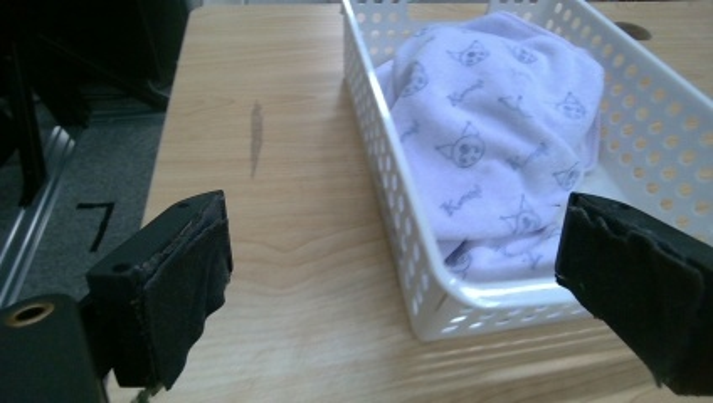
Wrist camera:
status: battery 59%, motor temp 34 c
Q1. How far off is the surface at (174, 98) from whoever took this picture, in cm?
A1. 32

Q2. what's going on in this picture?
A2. a gripper with two dark fingers is over a wooden table, next to a basket with a soft printed cloth in it.

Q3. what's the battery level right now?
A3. the battery is at 59%.

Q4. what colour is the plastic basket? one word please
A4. white

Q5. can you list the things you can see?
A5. i can see a basket, a patterned cloth, a wooden table, some floor and the two gripper fingers.

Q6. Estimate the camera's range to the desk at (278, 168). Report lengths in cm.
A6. 28

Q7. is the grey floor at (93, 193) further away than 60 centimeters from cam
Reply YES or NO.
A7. YES

